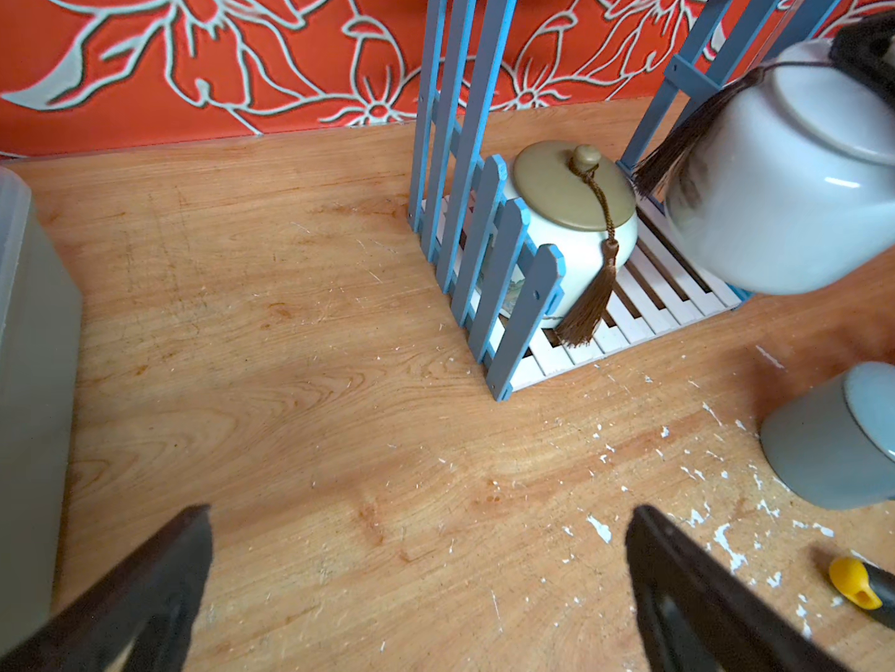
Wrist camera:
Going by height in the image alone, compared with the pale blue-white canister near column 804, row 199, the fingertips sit lower.
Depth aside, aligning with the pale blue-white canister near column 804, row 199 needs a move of 0.224 m to the right and 0.022 m up.
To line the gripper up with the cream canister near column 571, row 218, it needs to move 0.111 m to the right.
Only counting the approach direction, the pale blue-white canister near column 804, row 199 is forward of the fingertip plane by 0.172 m.
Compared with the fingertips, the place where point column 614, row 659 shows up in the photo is lower.
